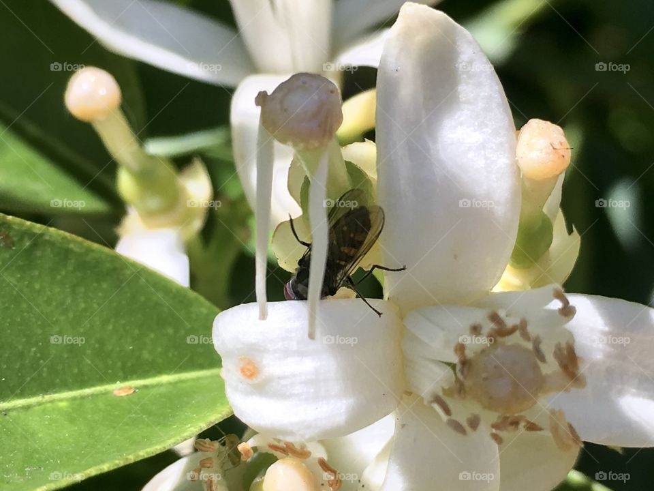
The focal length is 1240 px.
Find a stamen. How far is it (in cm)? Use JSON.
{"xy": [263, 213], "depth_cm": 6.3}
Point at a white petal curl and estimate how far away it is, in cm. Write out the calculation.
Pixel: (442, 161)
Edge pixels: (431, 9), (453, 301)
Apparent size = sqrt((453 - 431)^2 + (301 - 9)^2) = 293 px
Actual size ≈ 1.6 cm
Depth = focal length * actual size / apparent size = 1240 * 1.6 / 293 = 6.8 cm
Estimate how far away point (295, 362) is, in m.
0.066
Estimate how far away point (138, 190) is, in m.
0.085
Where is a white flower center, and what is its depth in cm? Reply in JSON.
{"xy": [504, 378], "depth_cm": 6.7}
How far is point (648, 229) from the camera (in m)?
0.092
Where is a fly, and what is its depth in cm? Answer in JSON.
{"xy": [341, 247], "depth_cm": 7.1}
